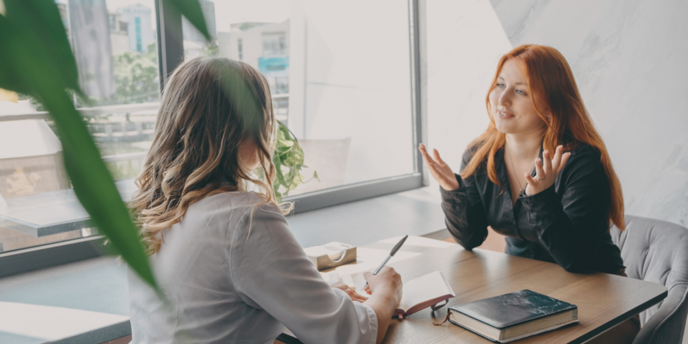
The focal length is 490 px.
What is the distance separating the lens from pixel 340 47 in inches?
110

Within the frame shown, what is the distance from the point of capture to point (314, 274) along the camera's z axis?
100 cm

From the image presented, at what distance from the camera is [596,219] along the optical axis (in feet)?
5.07

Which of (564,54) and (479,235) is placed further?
(564,54)

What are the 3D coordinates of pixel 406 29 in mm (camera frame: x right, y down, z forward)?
(390, -882, 3047)

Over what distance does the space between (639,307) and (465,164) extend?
93cm

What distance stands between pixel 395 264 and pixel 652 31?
1.55 metres

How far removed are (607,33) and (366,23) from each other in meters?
1.26

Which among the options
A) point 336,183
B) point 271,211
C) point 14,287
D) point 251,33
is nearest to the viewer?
point 271,211

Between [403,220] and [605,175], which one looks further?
[403,220]

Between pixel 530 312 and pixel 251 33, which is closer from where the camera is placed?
pixel 530 312

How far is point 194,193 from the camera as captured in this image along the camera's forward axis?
38.8 inches

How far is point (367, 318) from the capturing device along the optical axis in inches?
41.0

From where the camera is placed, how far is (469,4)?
2742 mm

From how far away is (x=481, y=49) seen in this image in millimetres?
2723

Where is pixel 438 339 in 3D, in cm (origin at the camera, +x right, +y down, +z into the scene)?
(21, 37, 107)

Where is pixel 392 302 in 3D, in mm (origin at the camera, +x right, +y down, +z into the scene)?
(116, 308, 1165)

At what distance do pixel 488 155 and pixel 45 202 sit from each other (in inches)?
61.9

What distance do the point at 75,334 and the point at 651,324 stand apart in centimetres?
150

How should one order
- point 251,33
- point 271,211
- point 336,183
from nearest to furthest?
point 271,211
point 251,33
point 336,183

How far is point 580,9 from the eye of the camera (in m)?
2.31

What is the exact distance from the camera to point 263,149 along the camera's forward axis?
0.96 m

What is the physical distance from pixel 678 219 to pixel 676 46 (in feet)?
2.43
